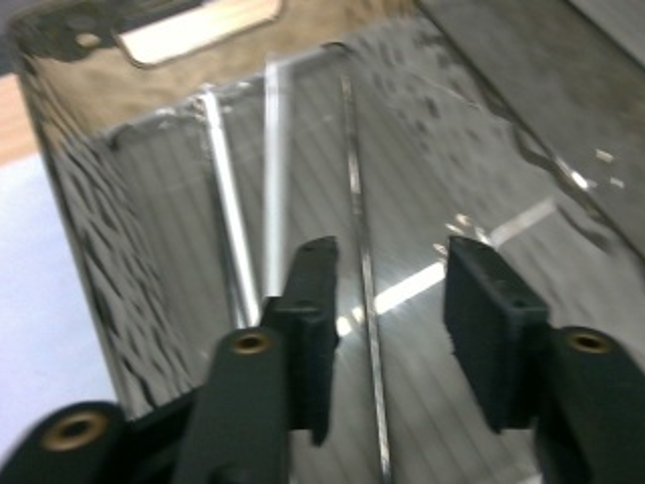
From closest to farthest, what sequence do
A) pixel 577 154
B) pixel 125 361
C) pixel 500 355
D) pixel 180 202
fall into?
1. pixel 500 355
2. pixel 125 361
3. pixel 577 154
4. pixel 180 202

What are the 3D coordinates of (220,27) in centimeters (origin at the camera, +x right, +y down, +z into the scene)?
(-5.3, -11.2, 23.2)

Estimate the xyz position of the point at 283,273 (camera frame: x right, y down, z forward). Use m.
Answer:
(-0.018, 0.015, 0.210)

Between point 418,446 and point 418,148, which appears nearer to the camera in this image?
point 418,446

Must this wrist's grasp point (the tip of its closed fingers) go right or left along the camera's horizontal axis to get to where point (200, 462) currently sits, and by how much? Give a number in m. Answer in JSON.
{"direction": "left", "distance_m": 0.031}

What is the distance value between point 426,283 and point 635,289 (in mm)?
87

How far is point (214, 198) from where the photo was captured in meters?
0.228

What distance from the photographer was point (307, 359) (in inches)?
2.88

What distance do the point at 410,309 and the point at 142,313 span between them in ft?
0.365

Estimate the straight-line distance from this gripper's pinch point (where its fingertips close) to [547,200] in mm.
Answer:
80

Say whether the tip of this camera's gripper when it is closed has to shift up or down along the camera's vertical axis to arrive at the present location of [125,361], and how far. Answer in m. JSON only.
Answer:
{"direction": "down", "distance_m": 0.027}

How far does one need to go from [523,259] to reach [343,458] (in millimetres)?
113

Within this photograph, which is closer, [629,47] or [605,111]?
[605,111]

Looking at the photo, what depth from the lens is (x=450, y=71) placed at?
0.177 m

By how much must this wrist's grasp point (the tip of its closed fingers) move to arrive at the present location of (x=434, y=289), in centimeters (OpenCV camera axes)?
(3.4, 1.5, 8.9)

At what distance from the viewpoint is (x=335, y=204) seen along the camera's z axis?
0.223 m

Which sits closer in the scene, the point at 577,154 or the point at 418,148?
the point at 577,154

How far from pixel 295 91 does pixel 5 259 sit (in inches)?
6.78

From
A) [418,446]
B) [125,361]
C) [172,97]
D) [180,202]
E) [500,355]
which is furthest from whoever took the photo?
[172,97]

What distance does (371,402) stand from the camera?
182 millimetres

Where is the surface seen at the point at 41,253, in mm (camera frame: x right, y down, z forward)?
(-138, 5, 226)

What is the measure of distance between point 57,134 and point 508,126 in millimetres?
171

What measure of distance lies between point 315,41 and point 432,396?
0.208m

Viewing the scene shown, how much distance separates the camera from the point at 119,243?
18.2 centimetres

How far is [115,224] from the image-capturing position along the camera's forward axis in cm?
19.1

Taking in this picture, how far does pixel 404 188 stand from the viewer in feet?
0.735

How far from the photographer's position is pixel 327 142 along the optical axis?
240 millimetres
